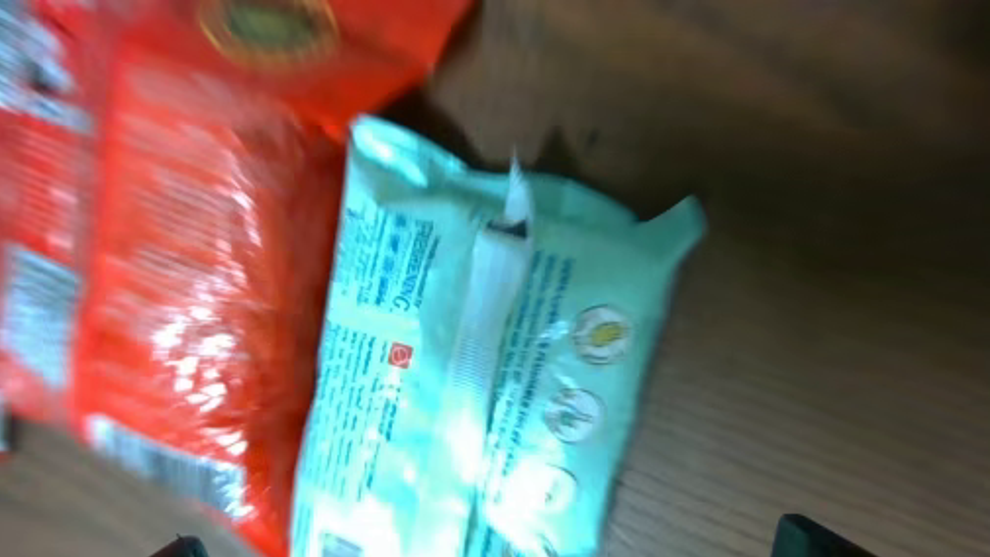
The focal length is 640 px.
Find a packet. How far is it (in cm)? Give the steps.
Pixel: (453, 489)
Opposite edges: (320, 369), (623, 448)
Apparent size = √((623 − 320)² + (448 − 369)²) = 313 px
Physical size ≈ 7.1 cm
Distance = focal length × physical size / apparent size = 640 × 7.1 / 313 = 14.5 cm
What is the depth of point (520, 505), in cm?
14.2
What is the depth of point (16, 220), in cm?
16.4
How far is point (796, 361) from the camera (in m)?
0.15
